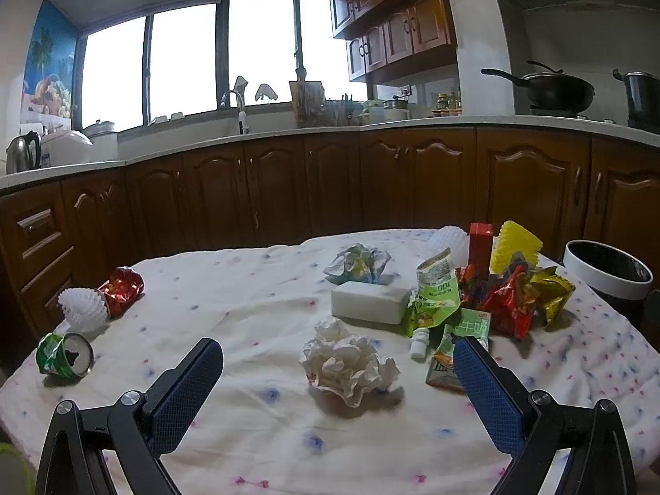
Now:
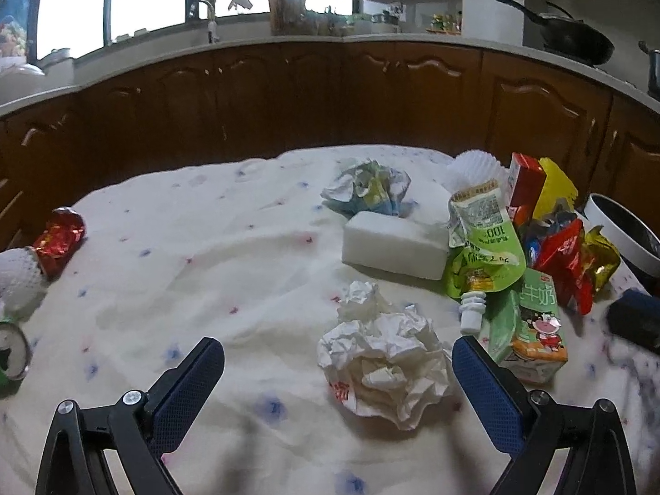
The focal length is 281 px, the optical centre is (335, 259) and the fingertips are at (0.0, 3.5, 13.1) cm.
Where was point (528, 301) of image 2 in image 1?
[462, 331]
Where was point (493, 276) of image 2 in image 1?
[434, 316]
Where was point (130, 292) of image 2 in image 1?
[181, 331]
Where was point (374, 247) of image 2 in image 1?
[350, 304]
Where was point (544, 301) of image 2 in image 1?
[478, 331]
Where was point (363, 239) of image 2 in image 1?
[342, 298]
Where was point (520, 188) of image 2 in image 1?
[472, 251]
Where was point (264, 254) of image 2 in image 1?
[280, 312]
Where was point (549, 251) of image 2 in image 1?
[489, 294]
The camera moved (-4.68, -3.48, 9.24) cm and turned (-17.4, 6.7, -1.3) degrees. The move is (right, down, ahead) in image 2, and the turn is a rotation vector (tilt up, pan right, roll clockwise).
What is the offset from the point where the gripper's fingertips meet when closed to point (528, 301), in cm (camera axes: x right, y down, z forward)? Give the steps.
In image 1: (462, 331)
Lens distortion: too large to triangulate
Estimated depth ≈ 15.9 cm
Right of the camera ≈ 13.3 cm
Down from the camera ≈ 2.9 cm
From the fingertips = (right, down, depth) − fingertips = (13.3, 2.9, 15.9) − (0.0, 3.5, 13.1) = (13.3, -0.6, 2.8) cm
If I closed now, would that point be between the fingertips? no
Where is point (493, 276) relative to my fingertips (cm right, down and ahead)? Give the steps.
In image 1: (434, 316)
Lens distortion: too large to triangulate
Estimated depth ≈ 17.1 cm
Right of the camera ≈ 10.9 cm
Down from the camera ≈ 1.2 cm
From the fingertips = (right, down, depth) − fingertips = (10.9, 1.2, 17.1) − (0.0, 3.5, 13.1) = (10.9, -2.3, 4.0) cm
If I closed now, would that point be between the fingertips? no
